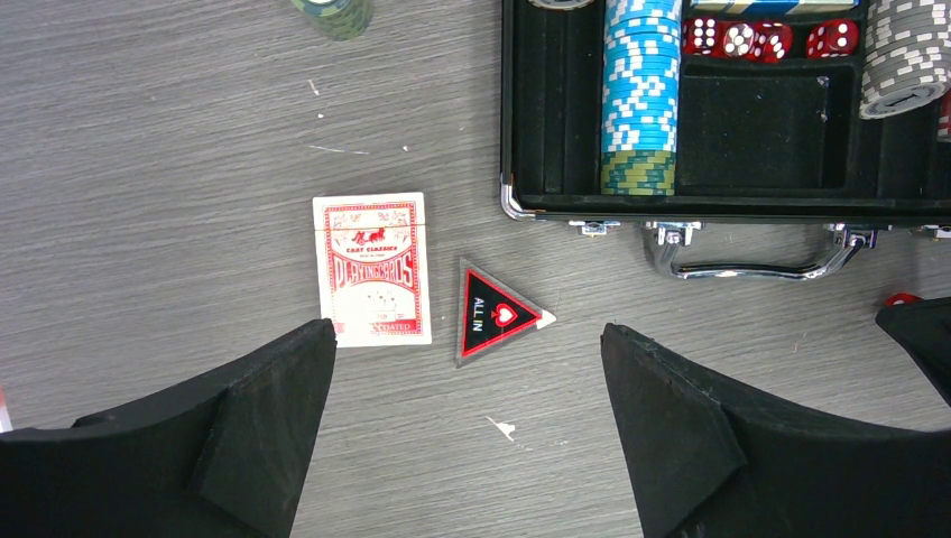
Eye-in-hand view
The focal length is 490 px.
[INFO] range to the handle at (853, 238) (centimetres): 27.0
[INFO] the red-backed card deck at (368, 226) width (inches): 2.5
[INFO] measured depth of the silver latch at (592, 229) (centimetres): 27.1
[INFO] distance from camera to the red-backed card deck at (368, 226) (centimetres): 28.6
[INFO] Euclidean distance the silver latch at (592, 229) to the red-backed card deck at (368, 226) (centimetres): 12.9
